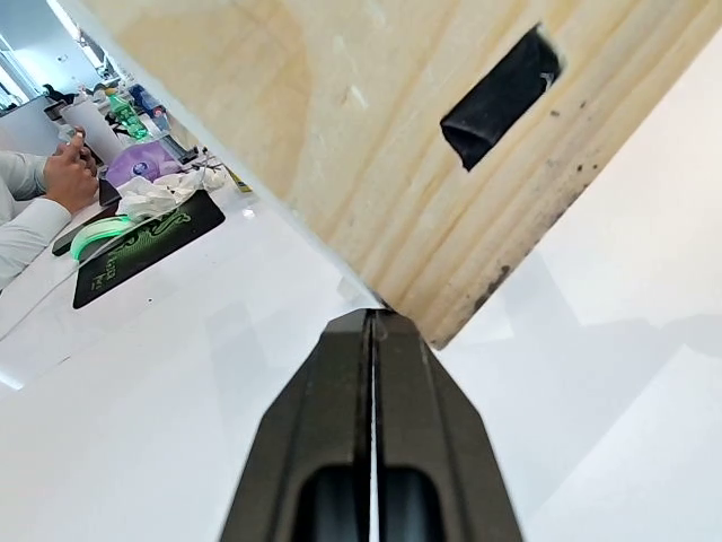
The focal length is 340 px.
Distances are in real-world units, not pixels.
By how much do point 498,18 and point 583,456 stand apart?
195 millimetres

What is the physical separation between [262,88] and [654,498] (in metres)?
0.224

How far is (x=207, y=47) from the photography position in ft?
0.208

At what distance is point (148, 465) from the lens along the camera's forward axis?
0.838 ft

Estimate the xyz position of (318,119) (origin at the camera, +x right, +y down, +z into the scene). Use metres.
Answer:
(-0.011, -0.040, 0.077)

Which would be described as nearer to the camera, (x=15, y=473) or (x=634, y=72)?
(x=634, y=72)

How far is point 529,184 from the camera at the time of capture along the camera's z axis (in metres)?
0.096

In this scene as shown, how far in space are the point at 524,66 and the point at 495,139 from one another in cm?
1.8

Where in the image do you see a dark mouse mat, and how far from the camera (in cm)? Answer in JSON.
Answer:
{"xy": [142, 243], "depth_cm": 55.1}

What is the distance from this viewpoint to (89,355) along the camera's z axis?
0.380 meters

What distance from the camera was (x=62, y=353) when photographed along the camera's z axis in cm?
40.0

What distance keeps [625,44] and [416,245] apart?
0.250 ft

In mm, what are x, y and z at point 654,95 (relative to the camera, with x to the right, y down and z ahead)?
(82, -57, 97)

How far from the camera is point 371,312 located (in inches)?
3.79

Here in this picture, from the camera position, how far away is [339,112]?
77 mm

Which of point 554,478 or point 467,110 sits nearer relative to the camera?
point 467,110

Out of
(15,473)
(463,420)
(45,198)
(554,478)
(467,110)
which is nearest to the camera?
(463,420)

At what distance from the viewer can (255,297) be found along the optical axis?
1.186ft
